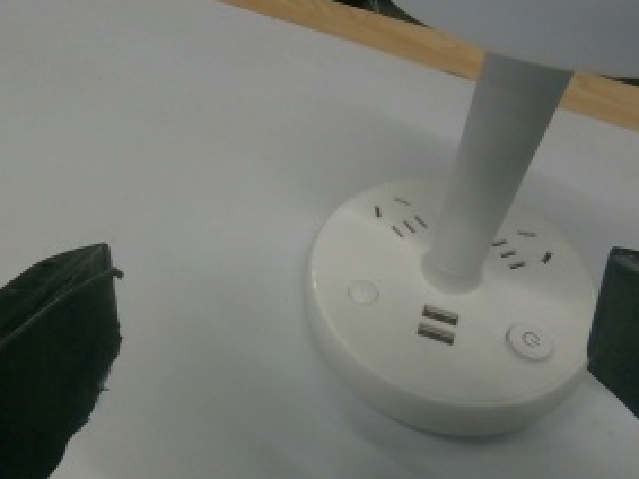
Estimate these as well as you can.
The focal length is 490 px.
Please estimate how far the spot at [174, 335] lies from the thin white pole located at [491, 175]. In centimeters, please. 14.5 cm
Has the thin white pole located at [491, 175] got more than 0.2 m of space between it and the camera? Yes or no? No
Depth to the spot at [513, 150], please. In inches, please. 5.9 in
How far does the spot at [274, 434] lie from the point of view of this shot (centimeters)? 18.8 cm
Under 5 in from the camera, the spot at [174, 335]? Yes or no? No
